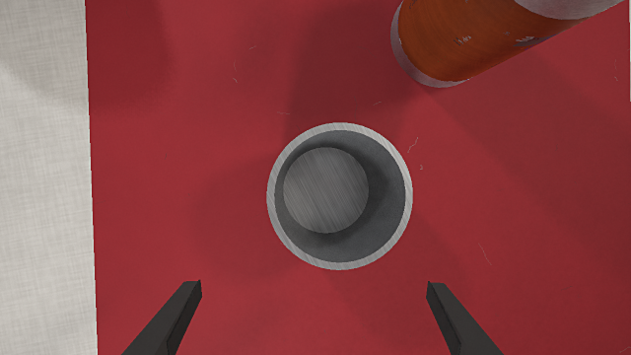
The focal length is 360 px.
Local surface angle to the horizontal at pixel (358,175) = 1 deg
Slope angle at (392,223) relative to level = 89 deg
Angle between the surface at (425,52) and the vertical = 0 deg
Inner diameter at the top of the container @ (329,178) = 6 centimeters
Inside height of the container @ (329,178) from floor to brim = 6 centimeters
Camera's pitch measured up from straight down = 5 deg
